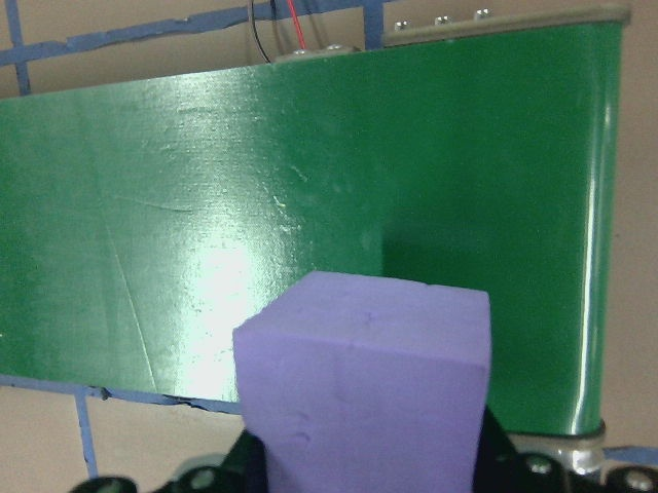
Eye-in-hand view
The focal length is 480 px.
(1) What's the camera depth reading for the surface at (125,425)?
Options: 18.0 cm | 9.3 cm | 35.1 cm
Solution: 35.1 cm
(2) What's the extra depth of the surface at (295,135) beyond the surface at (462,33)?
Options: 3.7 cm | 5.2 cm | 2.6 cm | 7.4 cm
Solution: 2.6 cm
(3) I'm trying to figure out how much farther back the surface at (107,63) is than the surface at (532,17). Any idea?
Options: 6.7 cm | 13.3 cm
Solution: 13.3 cm
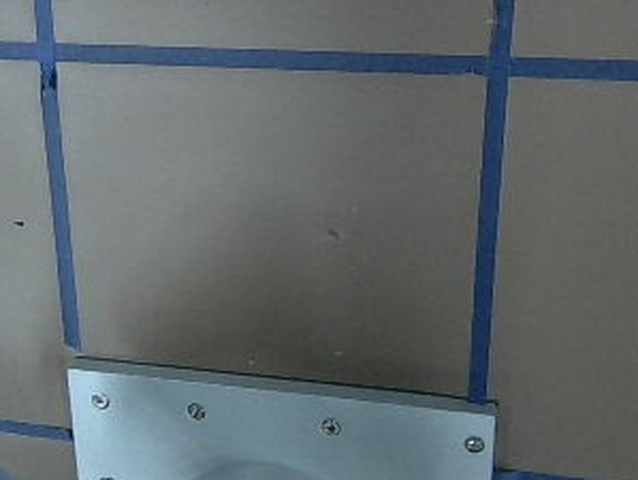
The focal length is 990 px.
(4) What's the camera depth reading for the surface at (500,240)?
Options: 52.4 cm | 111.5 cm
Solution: 52.4 cm
